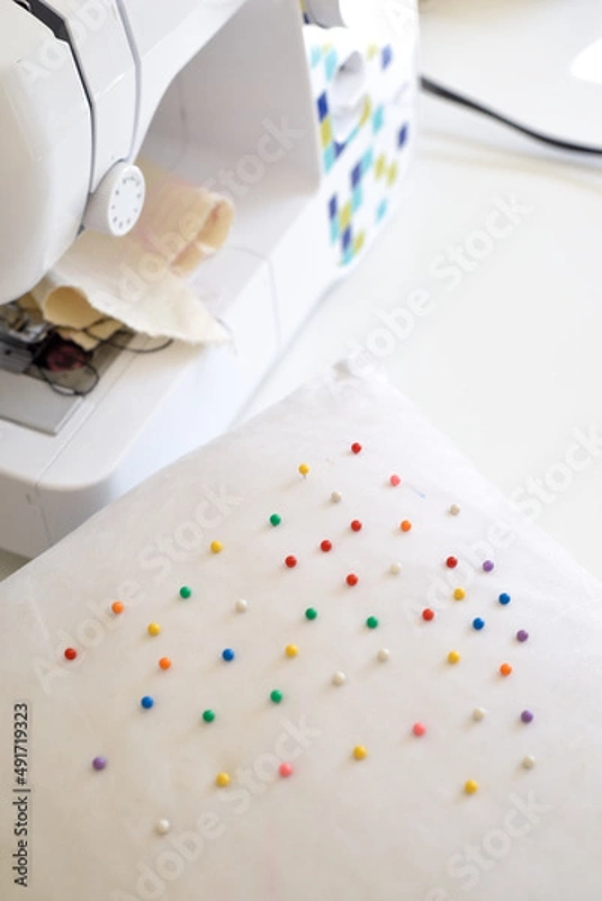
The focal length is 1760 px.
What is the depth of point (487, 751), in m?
0.660
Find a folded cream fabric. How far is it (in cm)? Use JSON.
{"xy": [141, 269], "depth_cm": 84.3}
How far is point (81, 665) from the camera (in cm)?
68.8
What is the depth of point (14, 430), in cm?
80.3
